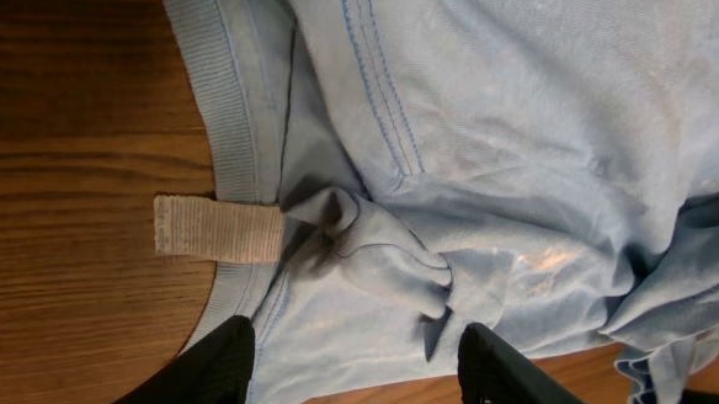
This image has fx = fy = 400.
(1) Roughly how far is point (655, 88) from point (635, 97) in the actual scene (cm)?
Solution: Approximately 1.0 cm.
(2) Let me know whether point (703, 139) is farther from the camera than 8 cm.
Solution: Yes
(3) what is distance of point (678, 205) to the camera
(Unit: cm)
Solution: 20.5 cm or so.
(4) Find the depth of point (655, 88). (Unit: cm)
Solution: Depth: 16.8 cm.
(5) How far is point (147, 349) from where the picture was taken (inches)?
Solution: Depth: 7.1 in.
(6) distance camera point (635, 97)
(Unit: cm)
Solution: Point (635, 97) sits about 16.8 cm away.
